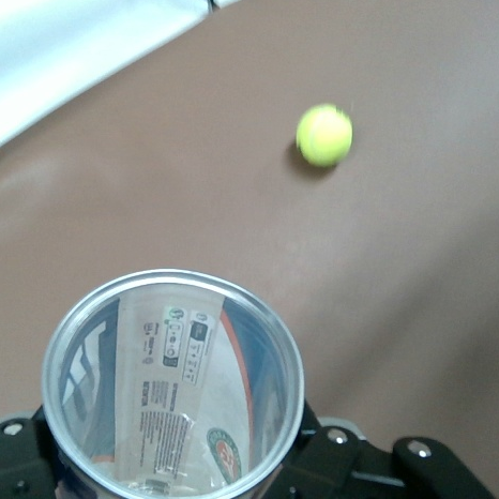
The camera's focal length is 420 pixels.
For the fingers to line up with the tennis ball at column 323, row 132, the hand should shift 5.9 inches to the right.
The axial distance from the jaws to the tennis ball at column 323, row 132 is 13.6 inches.
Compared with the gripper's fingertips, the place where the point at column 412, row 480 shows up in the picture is lower.
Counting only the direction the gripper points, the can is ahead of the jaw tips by 0.3 inches.
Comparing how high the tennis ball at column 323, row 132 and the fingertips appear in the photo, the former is higher.
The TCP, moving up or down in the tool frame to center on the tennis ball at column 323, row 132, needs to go 6.7 inches up.
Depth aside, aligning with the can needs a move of 0.1 inches to the left and 0.4 inches up.
